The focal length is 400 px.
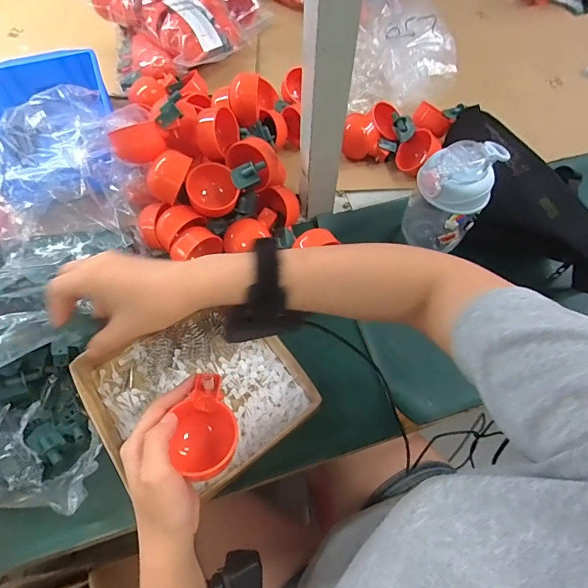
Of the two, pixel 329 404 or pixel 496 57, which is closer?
pixel 329 404

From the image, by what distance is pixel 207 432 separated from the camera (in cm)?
35.2

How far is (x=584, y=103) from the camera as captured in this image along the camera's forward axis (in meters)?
0.751

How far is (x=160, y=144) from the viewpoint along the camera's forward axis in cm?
47.6

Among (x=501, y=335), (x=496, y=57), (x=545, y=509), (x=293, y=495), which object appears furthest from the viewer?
(x=496, y=57)

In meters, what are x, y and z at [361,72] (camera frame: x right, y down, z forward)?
(0.110, -0.362, 0.646)

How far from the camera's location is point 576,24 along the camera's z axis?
776 mm

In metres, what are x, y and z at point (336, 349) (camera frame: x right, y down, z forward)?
(0.044, 0.057, 0.403)

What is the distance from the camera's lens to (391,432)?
420mm

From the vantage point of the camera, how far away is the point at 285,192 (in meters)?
0.521

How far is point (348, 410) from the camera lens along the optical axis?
0.416m

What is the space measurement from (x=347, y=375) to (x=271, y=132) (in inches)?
14.77

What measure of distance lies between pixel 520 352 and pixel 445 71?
1.702ft

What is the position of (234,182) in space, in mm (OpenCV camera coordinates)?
(-74, -138, 493)

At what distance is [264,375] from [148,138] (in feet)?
1.003

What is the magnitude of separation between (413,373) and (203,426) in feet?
0.784

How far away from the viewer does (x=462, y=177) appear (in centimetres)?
42.5

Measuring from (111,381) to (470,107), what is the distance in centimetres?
62.6

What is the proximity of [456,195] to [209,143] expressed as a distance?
29.4 cm

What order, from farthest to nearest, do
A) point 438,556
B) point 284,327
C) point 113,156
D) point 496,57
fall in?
1. point 496,57
2. point 113,156
3. point 284,327
4. point 438,556

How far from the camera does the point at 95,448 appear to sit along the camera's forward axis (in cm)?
38.4

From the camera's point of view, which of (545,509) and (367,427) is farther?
(367,427)

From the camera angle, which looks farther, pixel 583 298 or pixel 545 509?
pixel 583 298
